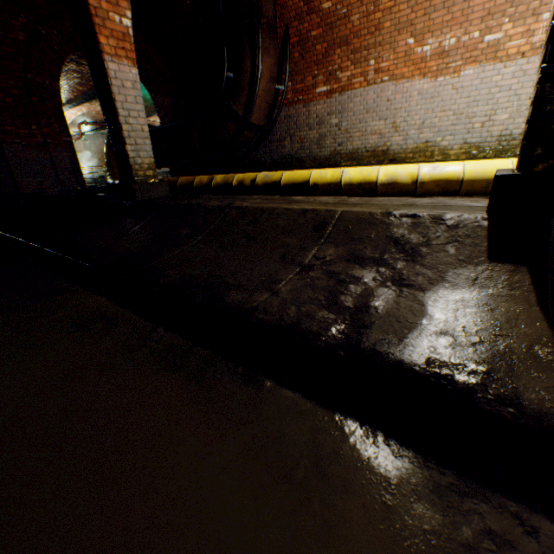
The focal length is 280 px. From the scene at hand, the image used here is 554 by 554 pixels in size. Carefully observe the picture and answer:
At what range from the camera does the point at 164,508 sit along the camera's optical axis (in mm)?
760

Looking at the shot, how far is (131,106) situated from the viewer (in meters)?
4.07

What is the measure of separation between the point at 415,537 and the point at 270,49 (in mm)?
8162

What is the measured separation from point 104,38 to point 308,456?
17.1 feet

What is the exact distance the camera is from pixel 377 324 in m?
1.28

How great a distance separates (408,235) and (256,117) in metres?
6.63

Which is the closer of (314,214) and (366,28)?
(314,214)

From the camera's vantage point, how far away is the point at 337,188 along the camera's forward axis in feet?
13.2

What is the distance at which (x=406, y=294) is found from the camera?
145 cm

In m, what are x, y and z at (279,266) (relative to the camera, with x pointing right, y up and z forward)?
(0.02, 0.08, 1.96)

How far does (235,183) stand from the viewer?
4824 millimetres

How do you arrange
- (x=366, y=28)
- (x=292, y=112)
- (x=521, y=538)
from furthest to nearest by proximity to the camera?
(x=292, y=112) → (x=366, y=28) → (x=521, y=538)

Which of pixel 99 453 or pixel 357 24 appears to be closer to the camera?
pixel 99 453

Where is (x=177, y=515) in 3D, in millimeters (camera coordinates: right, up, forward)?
(-266, -640, 743)

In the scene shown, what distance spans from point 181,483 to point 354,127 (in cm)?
766

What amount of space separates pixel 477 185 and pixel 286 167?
5827 millimetres

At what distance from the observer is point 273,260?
2049 millimetres

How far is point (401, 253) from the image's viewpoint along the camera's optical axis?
1.74 m

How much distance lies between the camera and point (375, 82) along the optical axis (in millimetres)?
6199

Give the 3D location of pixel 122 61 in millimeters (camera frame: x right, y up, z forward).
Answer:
(-2157, 3015, 3867)

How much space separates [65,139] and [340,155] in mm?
7308

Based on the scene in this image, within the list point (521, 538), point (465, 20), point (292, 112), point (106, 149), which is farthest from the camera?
point (106, 149)

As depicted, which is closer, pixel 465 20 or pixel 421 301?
pixel 421 301
